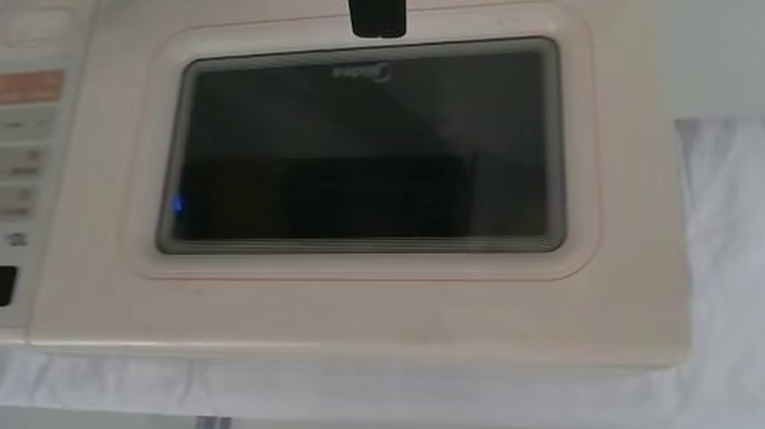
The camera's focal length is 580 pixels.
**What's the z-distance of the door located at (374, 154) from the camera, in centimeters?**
32.4

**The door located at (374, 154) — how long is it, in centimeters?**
22.7

